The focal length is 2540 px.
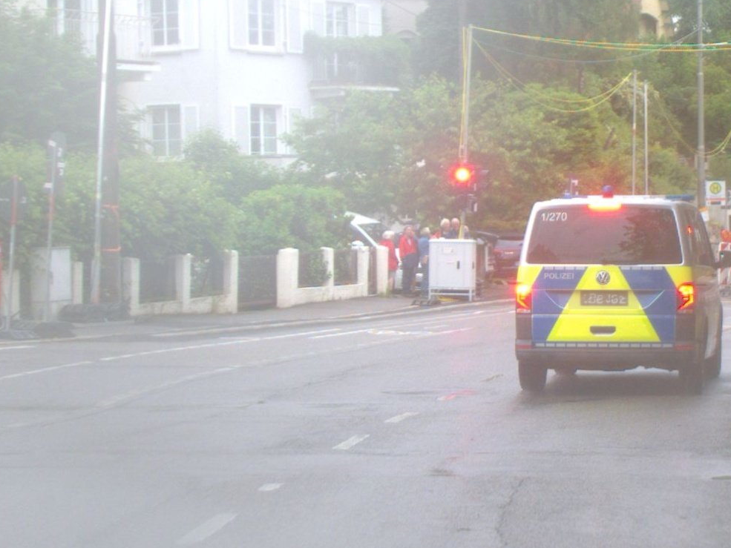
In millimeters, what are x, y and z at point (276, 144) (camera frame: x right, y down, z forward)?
(-2439, -3520, 69708)

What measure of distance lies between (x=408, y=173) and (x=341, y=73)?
1108 cm

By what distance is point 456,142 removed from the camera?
6165cm

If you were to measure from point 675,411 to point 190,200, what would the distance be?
22569 millimetres

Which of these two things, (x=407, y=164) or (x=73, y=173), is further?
(x=407, y=164)

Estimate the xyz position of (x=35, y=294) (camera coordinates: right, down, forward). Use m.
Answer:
(-4.95, 0.31, 38.24)

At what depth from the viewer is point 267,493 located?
50.2 ft

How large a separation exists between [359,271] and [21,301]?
17.0m

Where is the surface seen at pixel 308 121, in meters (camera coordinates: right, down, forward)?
(-1.59, -4.24, 71.07)

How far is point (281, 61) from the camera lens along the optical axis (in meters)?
70.2

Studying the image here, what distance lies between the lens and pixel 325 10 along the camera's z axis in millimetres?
71749

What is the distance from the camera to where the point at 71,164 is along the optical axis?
131 ft

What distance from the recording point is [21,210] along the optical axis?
125ft

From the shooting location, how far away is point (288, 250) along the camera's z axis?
51.0 metres

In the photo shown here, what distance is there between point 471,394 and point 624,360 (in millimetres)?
1516

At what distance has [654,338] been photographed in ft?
80.1

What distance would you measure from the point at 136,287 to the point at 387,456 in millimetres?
23683

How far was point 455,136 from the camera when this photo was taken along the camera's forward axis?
203 feet

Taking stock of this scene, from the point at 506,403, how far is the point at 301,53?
157 feet
